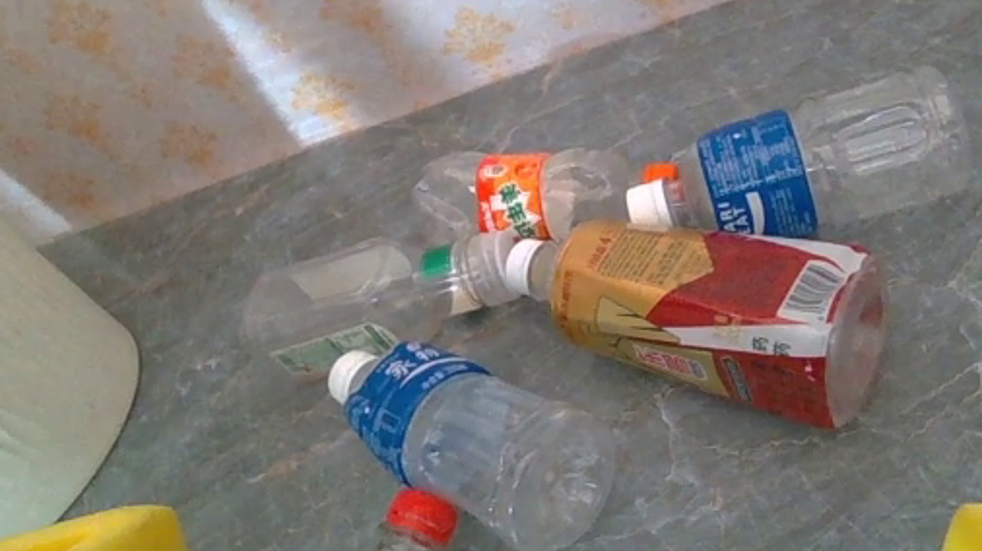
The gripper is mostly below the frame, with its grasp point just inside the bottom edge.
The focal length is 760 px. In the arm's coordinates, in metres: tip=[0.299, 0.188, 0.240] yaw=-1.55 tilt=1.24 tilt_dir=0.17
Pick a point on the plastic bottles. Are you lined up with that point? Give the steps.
Plastic bottles: at (709, 311)
Spot straight below the gripper: below the image
Error right in the image: about -0.004 m
Error up in the image: about 0.157 m
Image right, in the arm's axes = (cos(yaw), sin(yaw)) = (cos(-1.55), sin(-1.55)) = (0.021, -1.000)
Image up, in the arm's axes = (-sin(yaw), cos(yaw)) = (1.000, 0.021)
Move = error right * image right + error up * image up = -0.004 * (0.021, -1.000) + 0.157 * (1.000, 0.021) = (0.157, 0.007) m
Goal = tip + move = (0.299, 0.188) + (0.157, 0.007) = (0.456, 0.195) m
Distance to move = sqrt(0.157^2 + 0.007^2) = 0.157 m
Lined up (within 0.02 m)? 0.157 >= 0.02, so no
